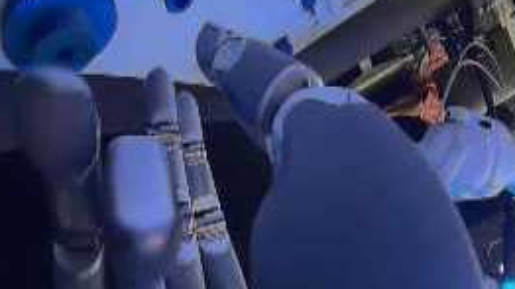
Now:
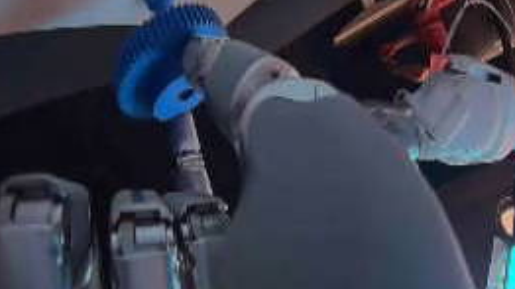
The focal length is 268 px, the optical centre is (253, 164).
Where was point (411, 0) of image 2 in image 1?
[406, 64]
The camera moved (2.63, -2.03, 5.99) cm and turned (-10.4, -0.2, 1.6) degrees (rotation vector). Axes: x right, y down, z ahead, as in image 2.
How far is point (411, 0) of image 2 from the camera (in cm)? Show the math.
Match in image 1: (406, 64)
Lens distortion: too large to triangulate
Estimated depth: about 126.6 cm
